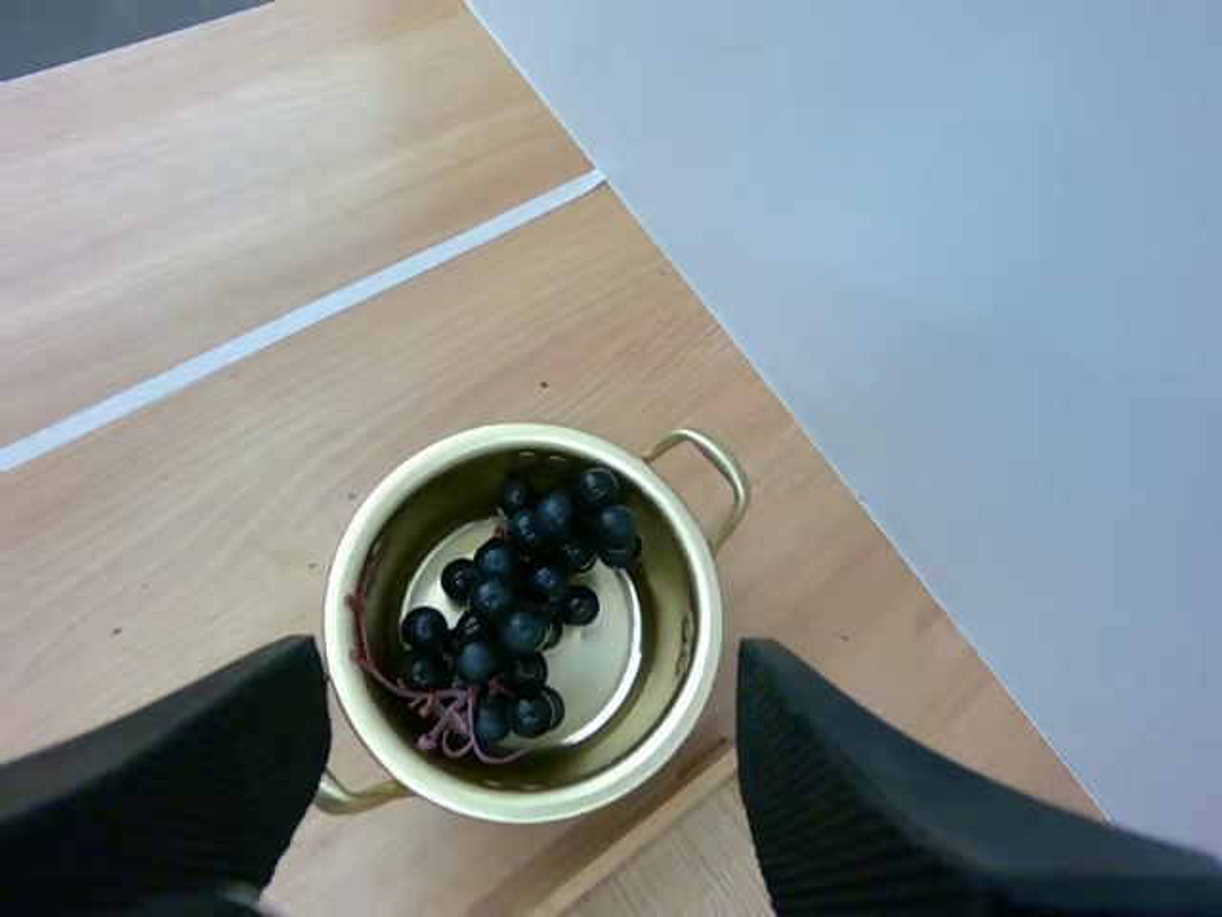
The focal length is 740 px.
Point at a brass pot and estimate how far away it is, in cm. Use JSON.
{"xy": [634, 673], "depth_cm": 36.2}
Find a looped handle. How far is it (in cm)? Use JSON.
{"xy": [728, 467], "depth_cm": 32.6}
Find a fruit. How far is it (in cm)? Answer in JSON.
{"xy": [461, 577], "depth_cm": 35.9}
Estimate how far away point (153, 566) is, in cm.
35.6
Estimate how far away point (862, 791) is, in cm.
7.1
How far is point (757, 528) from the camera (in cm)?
41.7
